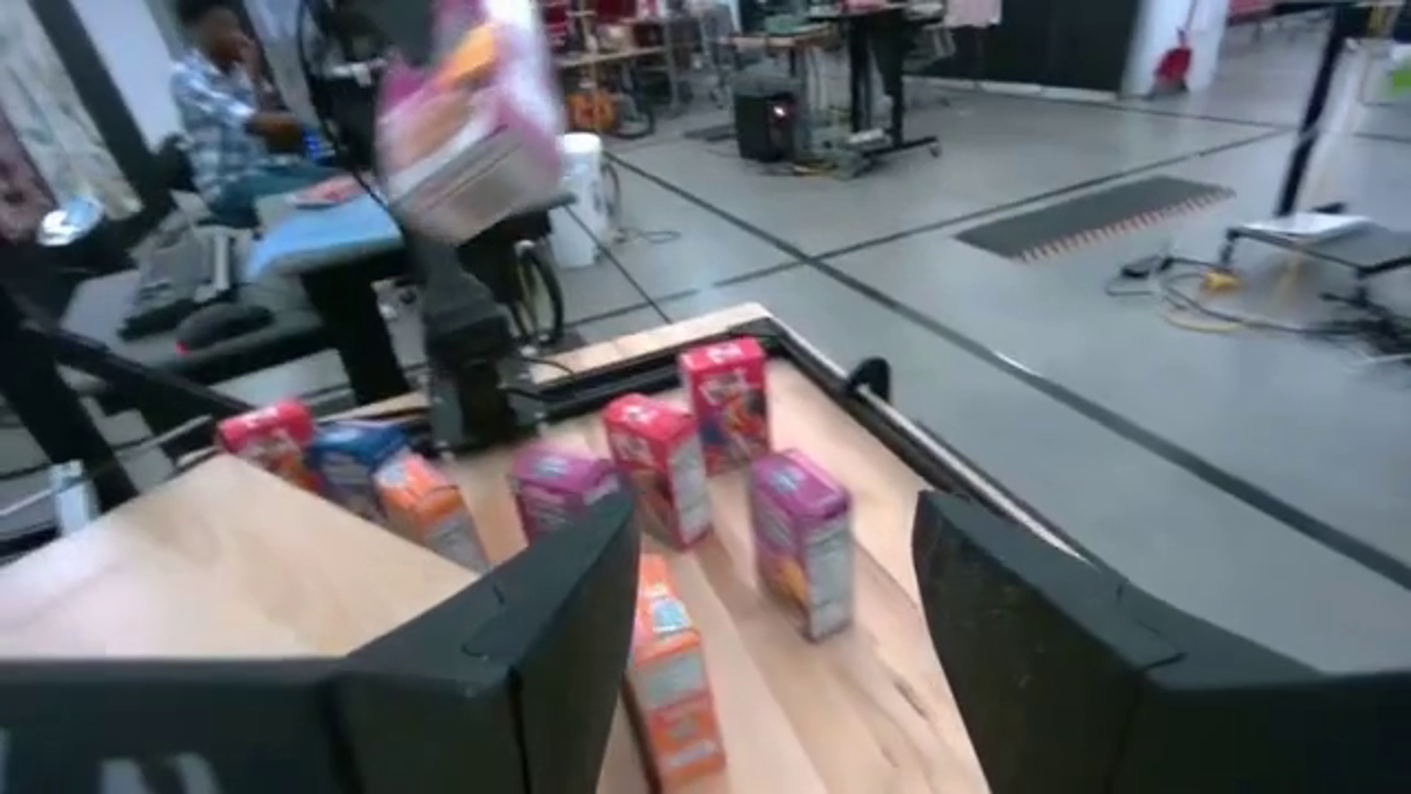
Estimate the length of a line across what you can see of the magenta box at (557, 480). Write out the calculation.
Actual size ≈ 7.7 cm
Edge pixels: (516, 502), (603, 458)
Size in pixels = √((603 - 516)² + (502 - 458)²) = 97 px
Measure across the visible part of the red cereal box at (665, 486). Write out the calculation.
Actual size ≈ 13.4 cm
Edge pixels: (642, 395), (680, 545)
Size in pixels = √((680 - 642)² + (545 - 395)²) = 155 px
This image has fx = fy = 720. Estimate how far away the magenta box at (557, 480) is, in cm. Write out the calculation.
Distance = focal length × actual size / size in pixels = 720 × 7.7 / 97 = 57.2 cm
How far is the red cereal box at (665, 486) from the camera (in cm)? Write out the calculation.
Distance = focal length × actual size / size in pixels = 720 × 13.4 / 155 = 62.2 cm
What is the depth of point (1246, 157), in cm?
419.6
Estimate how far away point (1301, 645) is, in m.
1.45
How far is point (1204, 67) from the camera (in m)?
5.37
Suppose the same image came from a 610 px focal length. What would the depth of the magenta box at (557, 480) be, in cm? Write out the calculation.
Distance = focal length × actual size / size in pixels = 610 × 7.7 / 97 = 48.4 cm
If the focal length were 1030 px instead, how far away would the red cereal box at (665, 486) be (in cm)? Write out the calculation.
Distance = focal length × actual size / size in pixels = 1030 × 13.4 / 155 = 89.0 cm
